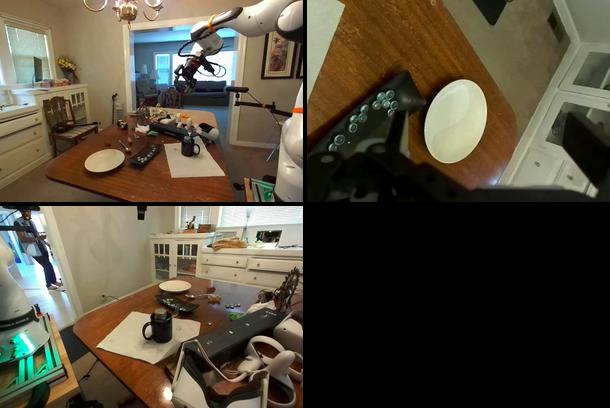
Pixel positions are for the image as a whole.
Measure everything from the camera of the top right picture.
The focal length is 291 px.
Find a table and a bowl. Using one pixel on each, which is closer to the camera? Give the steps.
Table: pixel (395, 34), depth ≈ 61.8 cm
Bowl: pixel (455, 121), depth ≈ 77.5 cm
Comparison: 61.8 < 77.5
Closer: table
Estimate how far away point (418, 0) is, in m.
0.640
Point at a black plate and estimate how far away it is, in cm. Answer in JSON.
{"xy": [376, 123], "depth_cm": 61.5}
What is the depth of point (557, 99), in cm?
251.9
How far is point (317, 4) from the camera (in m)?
0.509
